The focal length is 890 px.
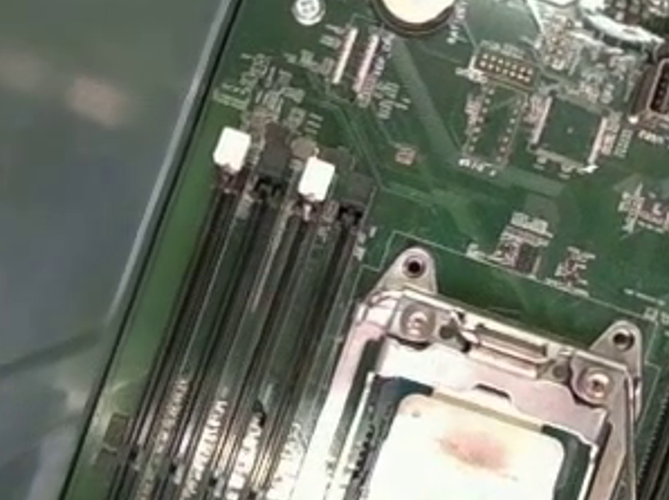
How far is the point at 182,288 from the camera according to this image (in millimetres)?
223

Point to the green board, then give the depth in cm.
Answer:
[605,144], 22.0 cm

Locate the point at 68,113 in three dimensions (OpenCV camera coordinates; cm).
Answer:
(-4.3, -2.2, 14.7)

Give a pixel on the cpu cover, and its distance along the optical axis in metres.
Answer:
[492,332], 0.216 metres

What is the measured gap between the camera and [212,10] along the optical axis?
0.684ft

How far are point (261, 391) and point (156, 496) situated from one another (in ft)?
0.12

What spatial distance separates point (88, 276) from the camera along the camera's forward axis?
19.2cm

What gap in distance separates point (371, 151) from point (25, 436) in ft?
0.33

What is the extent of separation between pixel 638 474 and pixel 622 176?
0.247 feet

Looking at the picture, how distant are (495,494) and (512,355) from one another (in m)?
0.03

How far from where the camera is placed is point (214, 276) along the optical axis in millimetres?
222

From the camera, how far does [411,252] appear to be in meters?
0.22

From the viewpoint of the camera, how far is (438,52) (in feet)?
0.72

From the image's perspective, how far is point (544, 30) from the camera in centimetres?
22.0

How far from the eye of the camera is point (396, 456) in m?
0.22

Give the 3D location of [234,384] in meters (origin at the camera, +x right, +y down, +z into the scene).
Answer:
(-0.024, 0.033, 0.223)
